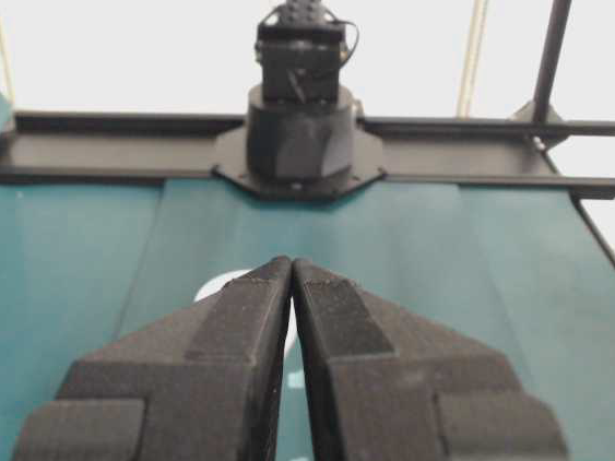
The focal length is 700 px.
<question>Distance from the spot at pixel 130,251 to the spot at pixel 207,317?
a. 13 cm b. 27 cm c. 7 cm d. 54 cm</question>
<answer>d. 54 cm</answer>
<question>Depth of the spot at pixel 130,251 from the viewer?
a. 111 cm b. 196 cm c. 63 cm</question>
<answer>c. 63 cm</answer>
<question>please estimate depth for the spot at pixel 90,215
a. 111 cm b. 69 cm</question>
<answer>b. 69 cm</answer>
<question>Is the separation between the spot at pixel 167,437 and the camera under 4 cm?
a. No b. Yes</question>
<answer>a. No</answer>
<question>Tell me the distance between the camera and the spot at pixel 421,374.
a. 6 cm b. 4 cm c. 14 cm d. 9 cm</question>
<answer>d. 9 cm</answer>
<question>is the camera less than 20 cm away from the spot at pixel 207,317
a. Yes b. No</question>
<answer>a. Yes</answer>
